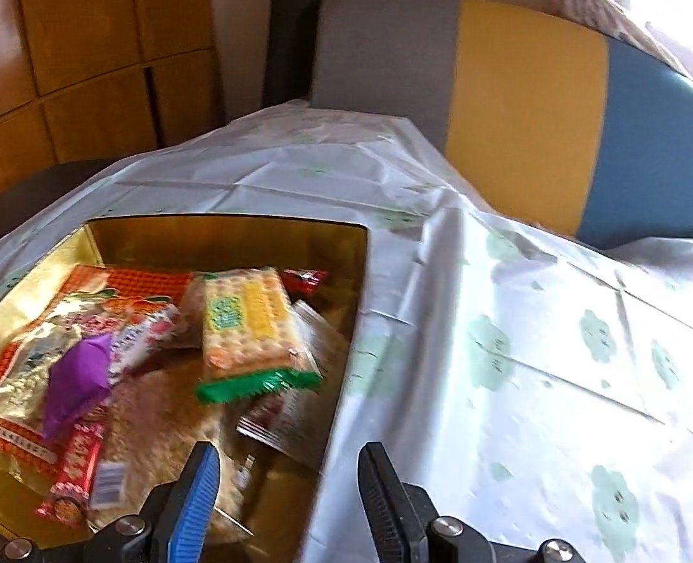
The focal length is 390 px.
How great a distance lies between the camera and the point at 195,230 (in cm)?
31.1

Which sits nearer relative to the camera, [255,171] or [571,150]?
[255,171]

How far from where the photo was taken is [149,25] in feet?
2.928

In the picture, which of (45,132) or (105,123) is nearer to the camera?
(45,132)

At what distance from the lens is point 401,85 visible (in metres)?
0.878

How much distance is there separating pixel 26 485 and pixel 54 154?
92.0cm

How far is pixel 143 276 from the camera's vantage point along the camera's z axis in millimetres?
302

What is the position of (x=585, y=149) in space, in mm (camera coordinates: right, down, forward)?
(574, -335, 764)

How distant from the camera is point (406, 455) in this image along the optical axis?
19.3cm

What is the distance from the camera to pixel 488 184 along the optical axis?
896 mm

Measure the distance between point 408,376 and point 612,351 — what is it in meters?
0.202

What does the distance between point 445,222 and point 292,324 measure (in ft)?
0.746

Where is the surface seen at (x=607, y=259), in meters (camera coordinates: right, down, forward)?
(0.321, -0.041, 0.400)

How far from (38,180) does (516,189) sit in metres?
1.078

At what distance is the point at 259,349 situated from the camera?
18.1 centimetres

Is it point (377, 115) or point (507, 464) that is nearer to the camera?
point (507, 464)

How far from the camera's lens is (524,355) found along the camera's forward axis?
0.265m

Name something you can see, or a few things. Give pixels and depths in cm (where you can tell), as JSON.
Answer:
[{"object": "purple packet", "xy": [78, 380], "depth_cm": 16.5}, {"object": "gold tin box", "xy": [348, 311]}, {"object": "red bar", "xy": [75, 469], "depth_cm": 14.4}, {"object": "large orange packet", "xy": [56, 349]}]
